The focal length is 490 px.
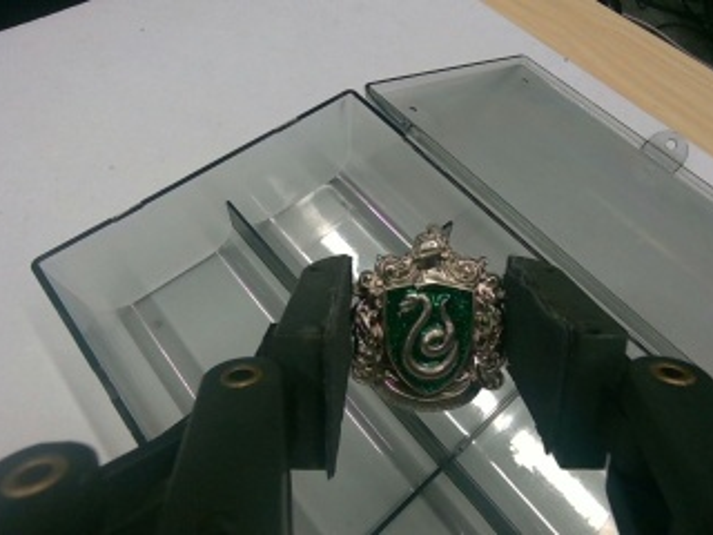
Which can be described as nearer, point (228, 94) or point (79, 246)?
point (79, 246)

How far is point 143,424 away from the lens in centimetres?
16.8

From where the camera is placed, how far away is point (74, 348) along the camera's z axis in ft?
0.592

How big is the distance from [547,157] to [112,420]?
209 mm

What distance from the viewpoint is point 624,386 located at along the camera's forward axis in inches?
2.64

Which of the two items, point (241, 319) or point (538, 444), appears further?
point (241, 319)

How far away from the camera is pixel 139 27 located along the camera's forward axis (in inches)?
10.56

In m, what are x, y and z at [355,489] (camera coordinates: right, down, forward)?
(0.000, 0.072, 0.157)

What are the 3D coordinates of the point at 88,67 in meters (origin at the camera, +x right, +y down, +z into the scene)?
(-0.135, -0.101, 0.252)

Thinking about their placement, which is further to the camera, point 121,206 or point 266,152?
point 121,206

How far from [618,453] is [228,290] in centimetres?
15.0

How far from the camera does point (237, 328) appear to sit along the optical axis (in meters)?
0.183

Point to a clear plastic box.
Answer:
(194, 261)

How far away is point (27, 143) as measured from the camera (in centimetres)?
22.7

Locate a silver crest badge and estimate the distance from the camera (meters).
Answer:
[428,335], 0.085 meters

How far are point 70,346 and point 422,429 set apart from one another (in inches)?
5.10

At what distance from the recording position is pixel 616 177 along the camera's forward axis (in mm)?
219

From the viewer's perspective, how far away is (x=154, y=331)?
7.21 inches

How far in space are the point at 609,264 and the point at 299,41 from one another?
0.196 m
